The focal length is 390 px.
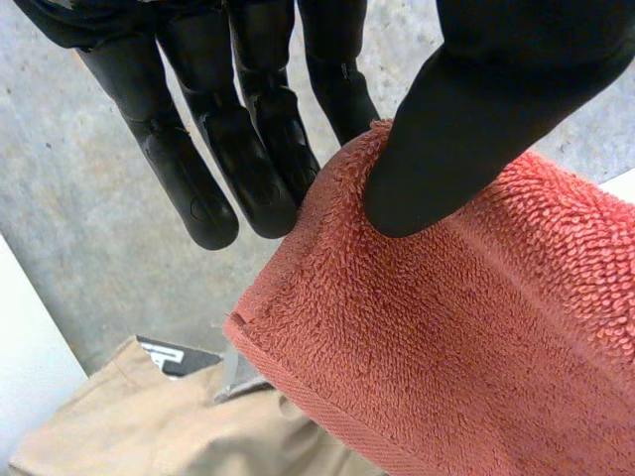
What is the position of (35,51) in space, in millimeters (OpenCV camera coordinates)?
(-427, -287, 582)

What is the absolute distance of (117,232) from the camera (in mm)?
638

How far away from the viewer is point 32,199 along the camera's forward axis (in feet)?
1.99

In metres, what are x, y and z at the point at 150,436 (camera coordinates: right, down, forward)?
(-0.138, 0.160, 0.316)

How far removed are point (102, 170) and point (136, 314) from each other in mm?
246

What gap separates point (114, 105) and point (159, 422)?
1.645 ft

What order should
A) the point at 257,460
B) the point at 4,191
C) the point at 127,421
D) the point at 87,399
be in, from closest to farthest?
the point at 257,460 < the point at 127,421 < the point at 87,399 < the point at 4,191

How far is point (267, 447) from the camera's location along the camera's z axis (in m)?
0.28

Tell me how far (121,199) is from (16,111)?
0.20 metres

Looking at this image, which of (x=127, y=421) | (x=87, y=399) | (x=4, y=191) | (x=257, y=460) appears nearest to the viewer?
(x=257, y=460)

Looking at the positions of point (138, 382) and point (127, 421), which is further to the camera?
point (138, 382)

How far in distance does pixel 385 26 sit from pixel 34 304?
740mm

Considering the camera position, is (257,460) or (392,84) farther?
(392,84)

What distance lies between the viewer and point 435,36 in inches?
27.65

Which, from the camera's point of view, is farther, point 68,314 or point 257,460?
point 68,314

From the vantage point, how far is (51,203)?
0.61m

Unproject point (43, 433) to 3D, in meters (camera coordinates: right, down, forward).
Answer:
(-0.263, 0.184, 0.369)

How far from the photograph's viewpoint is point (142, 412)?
1.191 feet

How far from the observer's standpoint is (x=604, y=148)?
797 mm

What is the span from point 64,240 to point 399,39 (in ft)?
2.17

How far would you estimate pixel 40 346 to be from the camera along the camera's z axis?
0.59 m

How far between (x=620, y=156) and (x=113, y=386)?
3.315 feet

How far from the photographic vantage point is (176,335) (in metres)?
0.68
